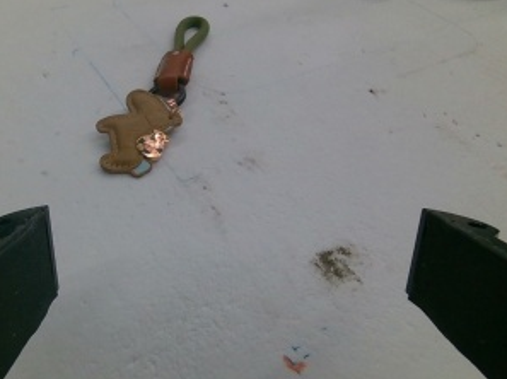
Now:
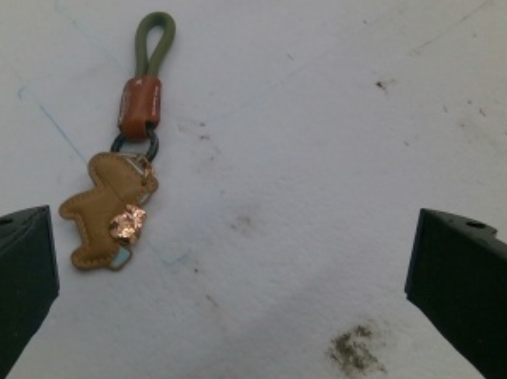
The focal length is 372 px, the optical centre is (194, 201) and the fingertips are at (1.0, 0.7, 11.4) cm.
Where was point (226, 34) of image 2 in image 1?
[249, 41]
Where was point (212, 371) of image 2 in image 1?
[209, 259]
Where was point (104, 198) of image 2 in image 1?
[136, 122]
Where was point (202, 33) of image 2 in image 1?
[229, 37]
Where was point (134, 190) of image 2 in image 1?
[161, 120]
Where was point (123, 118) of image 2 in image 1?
[159, 75]
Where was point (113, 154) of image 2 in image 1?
[148, 93]
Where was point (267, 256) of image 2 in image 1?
[266, 187]
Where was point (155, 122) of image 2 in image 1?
[186, 80]
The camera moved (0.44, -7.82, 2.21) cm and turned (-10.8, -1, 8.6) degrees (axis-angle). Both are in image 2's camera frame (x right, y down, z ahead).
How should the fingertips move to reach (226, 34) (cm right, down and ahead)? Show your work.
Same point in image 1: (249, 41)
Lens distortion: small
Without the rotation = (249, 41) rotated by (10.8, 1, -8.6) degrees = (229, -59)
Disparity in y = -59 - 34 = -93 px
Pixels from centre = -59 - 201 = -260 px
Depth = (focal length · move down - pixels from centre · move ahead) / disparity = (372 · (-7.82) - (-260) · 2.21) / (-93) = (-2909.04 - (-574.6)) / (-93) = -2334.44 / (-93) = 25.1 cm
Right of the camera = (x - centre x) · depth / focal length = (226 - 194) · 25.1 / 372 = 2.2 cm
Down from the camera = (y - centre y) · depth / focal length = (34 - 201) · 25.1 / 372 = -11.3 cm
From the fingertips = (right, down, depth) - fingertips = (2.2, -11.3, 25.1) - (1.0, 0.7, 11.4) = (1.2, -12.0, 13.7) cm
If I closed now, would that point be between the fingertips? no
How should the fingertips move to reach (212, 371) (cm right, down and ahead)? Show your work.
Same point in image 1: (209, 259)
Lens distortion: small
Without the rotation = (209, 259) rotated by (10.8, 1, -8.6) degrees = (218, 185)
Disparity in y = 185 - 371 = -186 px
Pixels from centre = 185 - 201 = -16 px
Depth = (focal length · move down - pixels from centre · move ahead) / disparity = (372 · (-7.82) - (-16) · 2.21) / (-186) = (-2909.04 - (-35.36)) / (-186) = -2873.68 / (-186) = 15.4 cm
Right of the camera = (x - centre x) · depth / focal length = (212 - 194) · 15.4 / 372 = 0.7 cm
Down from the camera = (y - centre y) · depth / focal length = (371 - 201) · 15.4 / 372 = 7.0 cm
From the fingertips = (right, down, depth) - fingertips = (0.7, 7.0, 15.4) - (1.0, 0.7, 11.4) = (-0.3, 6.3, 4.0) cm
If I closed now, would that point be between the fingertips? no
